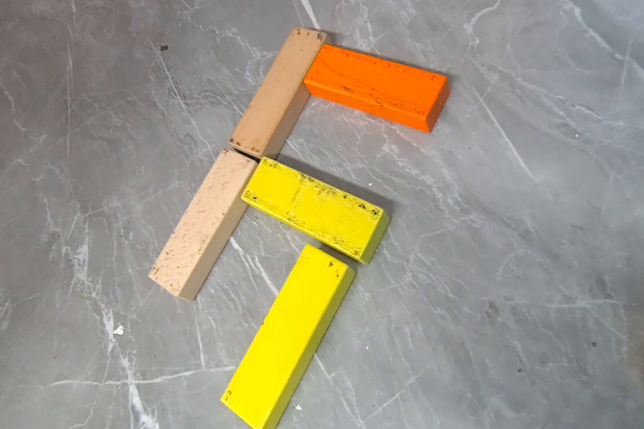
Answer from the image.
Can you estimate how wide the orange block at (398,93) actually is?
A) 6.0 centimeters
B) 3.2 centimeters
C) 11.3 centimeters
B
